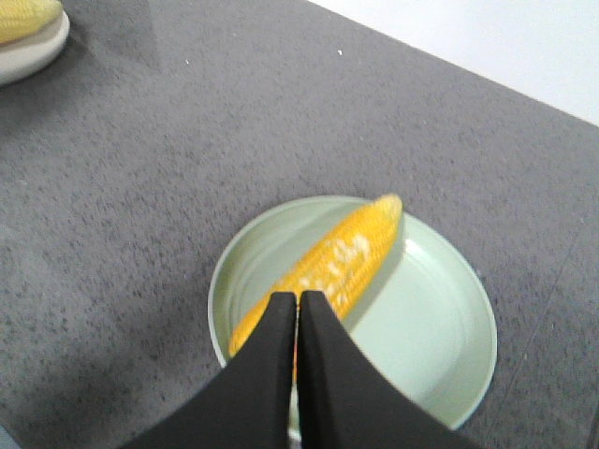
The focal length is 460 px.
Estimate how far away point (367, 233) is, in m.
0.332
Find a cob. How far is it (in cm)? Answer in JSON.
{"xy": [342, 264], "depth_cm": 31.2}
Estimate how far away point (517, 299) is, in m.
0.372
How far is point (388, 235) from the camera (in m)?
0.341
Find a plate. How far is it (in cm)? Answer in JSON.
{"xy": [421, 323], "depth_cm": 34.1}
